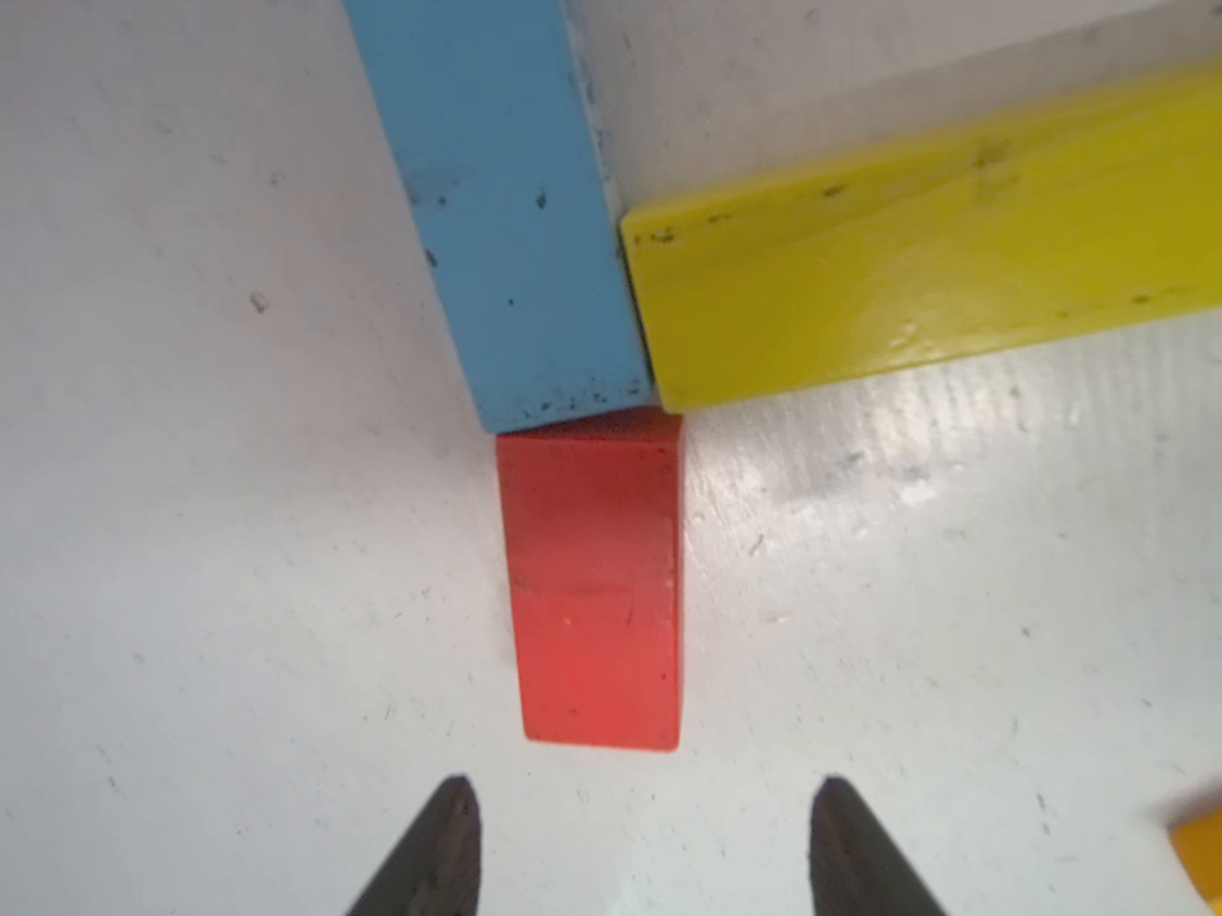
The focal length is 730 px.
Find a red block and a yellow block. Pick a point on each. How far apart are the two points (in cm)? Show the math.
Red block: at (588, 479), depth ≈ 11.4 cm
Yellow block: at (1130, 203), depth ≈ 9.1 cm
Difference across the image ≈ 7.7 cm
Depth difference = 11.4 − 9.1 = 2.3 cm
Straight-line distance = √(difference across the image² + depth difference²) = √(7.7² + 2.3²) = 8.0 cm
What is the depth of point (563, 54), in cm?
9.2
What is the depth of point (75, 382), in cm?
13.6
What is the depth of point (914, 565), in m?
0.13
